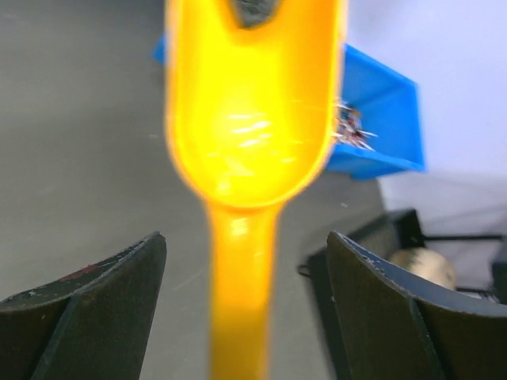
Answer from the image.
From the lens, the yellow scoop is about 125 mm away.
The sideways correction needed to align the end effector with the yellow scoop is 3 mm right.
